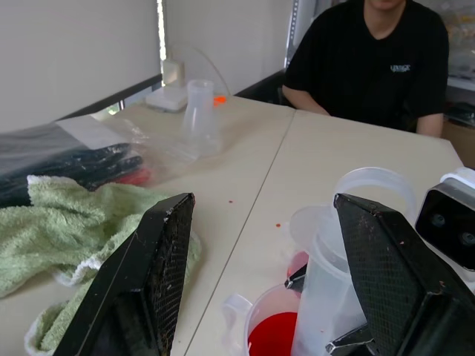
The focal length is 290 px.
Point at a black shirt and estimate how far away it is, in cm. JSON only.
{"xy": [379, 59], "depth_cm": 91.9}
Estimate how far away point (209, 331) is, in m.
0.298
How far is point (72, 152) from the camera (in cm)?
40.0
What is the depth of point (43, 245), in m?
0.325
